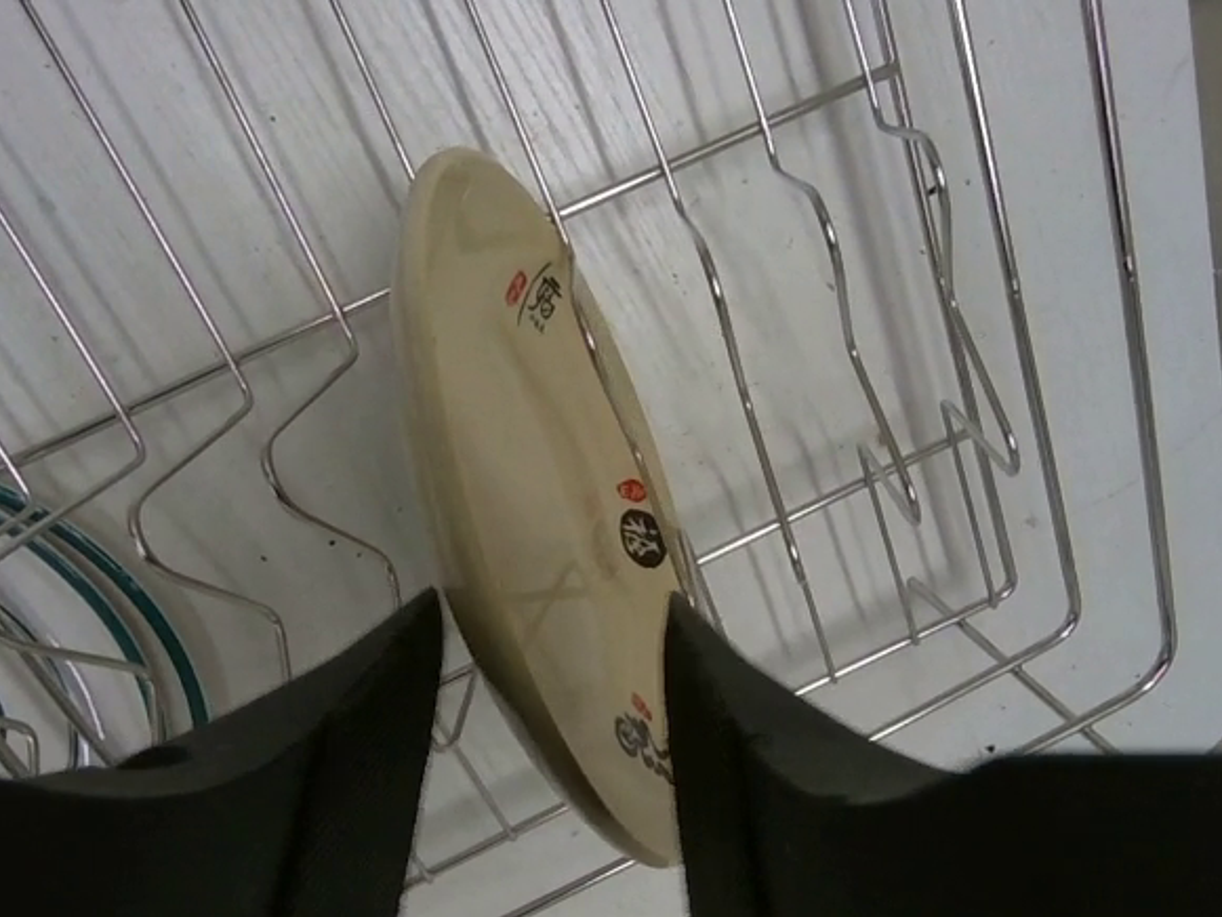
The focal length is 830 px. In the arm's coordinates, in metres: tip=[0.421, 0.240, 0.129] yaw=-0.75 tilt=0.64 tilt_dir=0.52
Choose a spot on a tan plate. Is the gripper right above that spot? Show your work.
Tan plate: pixel (558, 577)
Spot straight below the gripper: (550, 608)
Error right in the image ≈ 0.001 m
Error up in the image ≈ 0.008 m
Image right, in the arm's axes = (cos(yaw), sin(yaw)) = (cos(-0.75), sin(-0.75)) = (0.732, -0.682)
Image up, in the arm's axes = (-sin(yaw), cos(yaw)) = (0.682, 0.732)
Move = error right * image right + error up * image up = 0.001 * (0.732, -0.682) + 0.008 * (0.682, 0.732) = (0.006, 0.005) m
New position = tip + move = (0.421, 0.240) + (0.006, 0.005) = (0.427, 0.245) m
Length of the move = sqrt(0.006^2 + 0.005^2) = 0.008 m
Lined up (within 0.02 m)? 0.008 < 0.02, so yes
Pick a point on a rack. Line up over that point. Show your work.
Rack: pixel (932, 493)
Spot straight below the gripper: (550, 608)
Error right in the image ≈ 0.155 m
Error up in the image ≈ -0.014 m (measured parallel to the ground, though from here the point appears above the landing spot)
Image right, in the arm's axes = (cos(yaw), sin(yaw)) = (cos(-0.75), sin(-0.75)) = (0.732, -0.682)
Image up, in the arm's axes = (-sin(yaw), cos(yaw)) = (0.682, 0.732)
Move = error right * image right + error up * image up = 0.155 * (0.732, -0.682) + (-0.014) * (0.682, 0.732) = (0.104, -0.116) m
New position = tip + move = (0.421, 0.240) + (0.104, -0.116) = (0.525, 0.124) m
Length of the move = sqrt(0.104^2 + (-0.116)^2) = 0.156 m
Lined up to begin with (within 0.02 m)? 0.156 >= 0.02, so no
